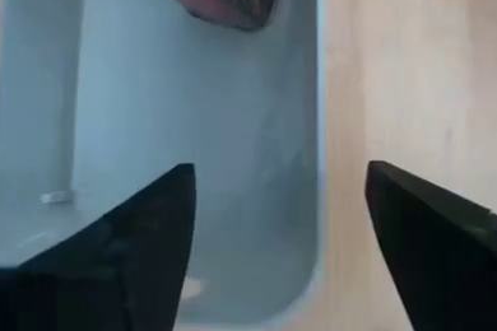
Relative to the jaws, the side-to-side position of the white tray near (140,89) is 6 cm left.
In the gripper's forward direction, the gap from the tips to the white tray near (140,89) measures 11 cm.
